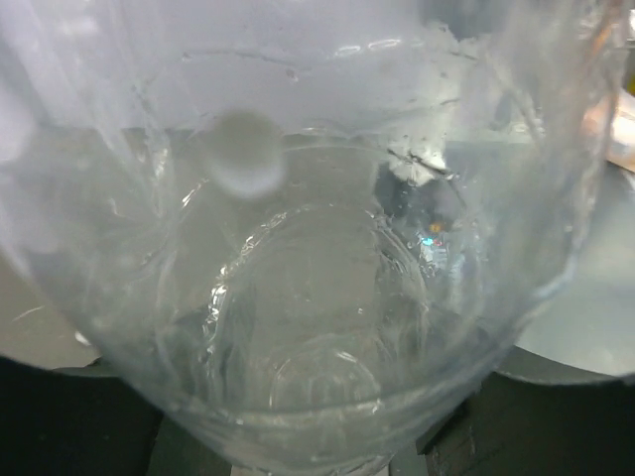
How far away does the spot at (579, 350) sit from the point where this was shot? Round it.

0.54 meters

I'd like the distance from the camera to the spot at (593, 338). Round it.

0.55 meters

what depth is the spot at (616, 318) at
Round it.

0.57 meters

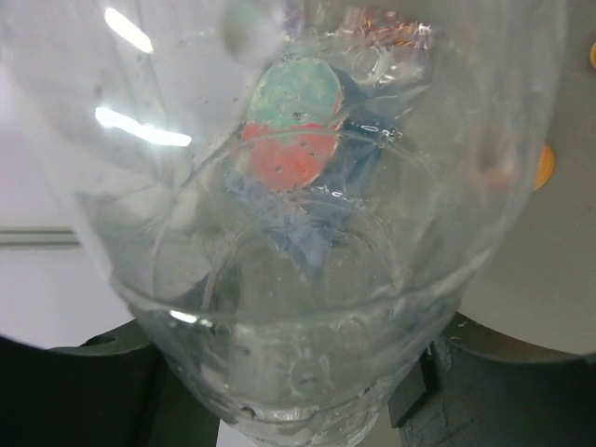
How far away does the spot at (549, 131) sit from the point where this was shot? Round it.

0.37 meters

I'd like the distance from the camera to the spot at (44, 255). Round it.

0.65 meters

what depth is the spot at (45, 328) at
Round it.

0.56 meters

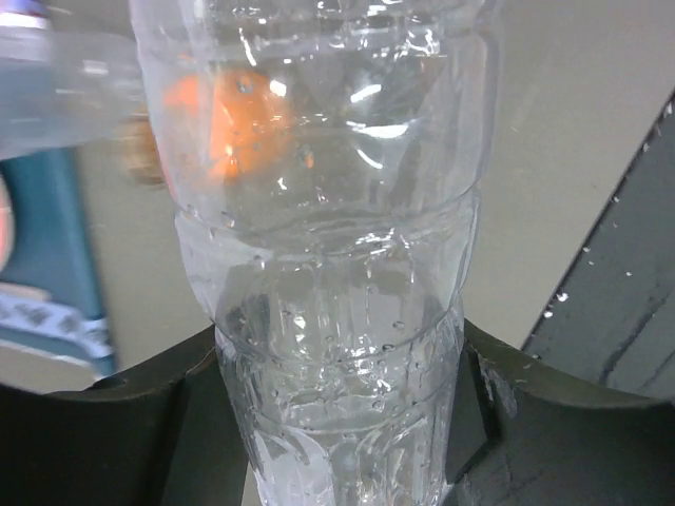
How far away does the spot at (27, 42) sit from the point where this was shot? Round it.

0.21 meters

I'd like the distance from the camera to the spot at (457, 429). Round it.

0.10 meters

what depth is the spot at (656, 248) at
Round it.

0.26 meters

